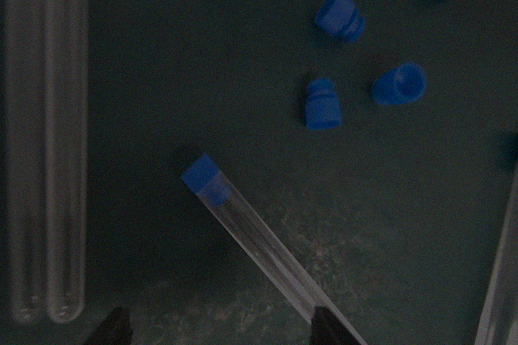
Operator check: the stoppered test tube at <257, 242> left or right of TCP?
right

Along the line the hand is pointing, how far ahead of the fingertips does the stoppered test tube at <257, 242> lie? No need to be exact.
4cm

